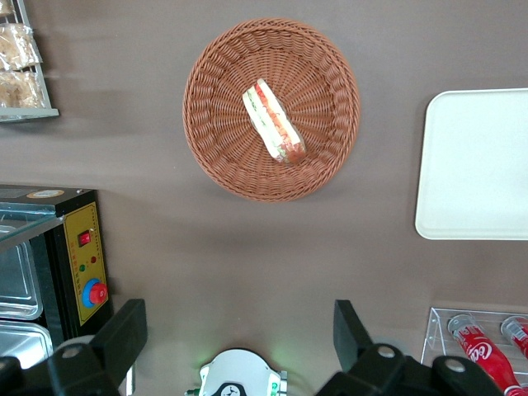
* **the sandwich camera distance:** 48.6 cm
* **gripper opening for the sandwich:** 5.2 cm
